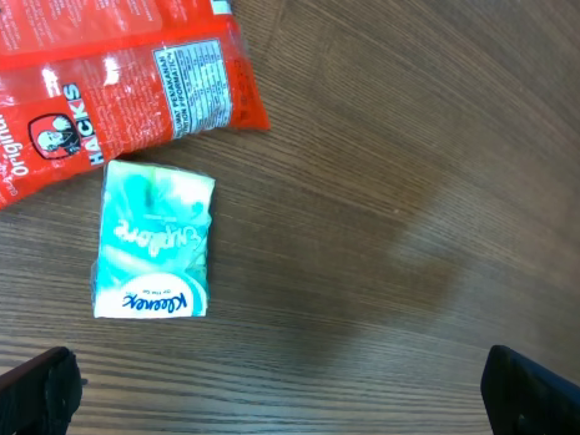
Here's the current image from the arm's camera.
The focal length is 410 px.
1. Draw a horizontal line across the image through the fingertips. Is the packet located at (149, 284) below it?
No.
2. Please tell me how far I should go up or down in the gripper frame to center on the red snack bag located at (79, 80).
54 millimeters up.
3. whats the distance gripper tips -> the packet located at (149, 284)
Approximately 110 millimeters.
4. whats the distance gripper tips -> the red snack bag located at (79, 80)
Approximately 137 millimeters.
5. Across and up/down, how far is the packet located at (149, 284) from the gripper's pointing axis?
61 millimeters left, then 35 millimeters down.
